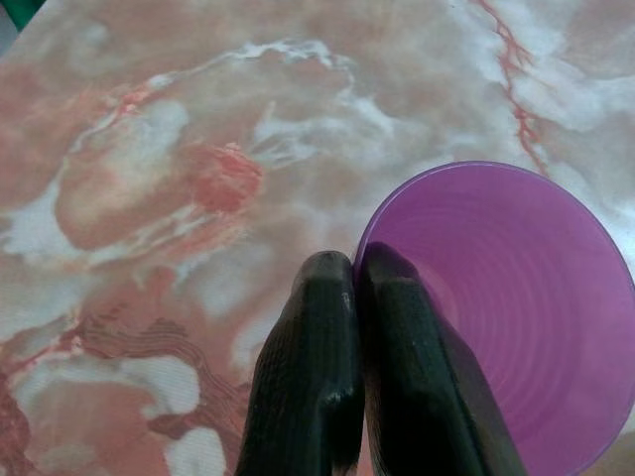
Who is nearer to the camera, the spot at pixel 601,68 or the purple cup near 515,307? The purple cup near 515,307.
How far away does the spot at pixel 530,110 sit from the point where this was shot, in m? 0.240 m.
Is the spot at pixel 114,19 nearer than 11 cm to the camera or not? Nope.
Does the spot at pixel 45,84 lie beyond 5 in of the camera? Yep.
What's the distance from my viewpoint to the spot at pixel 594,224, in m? 0.108 m.
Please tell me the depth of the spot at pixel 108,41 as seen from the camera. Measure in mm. 254 mm.
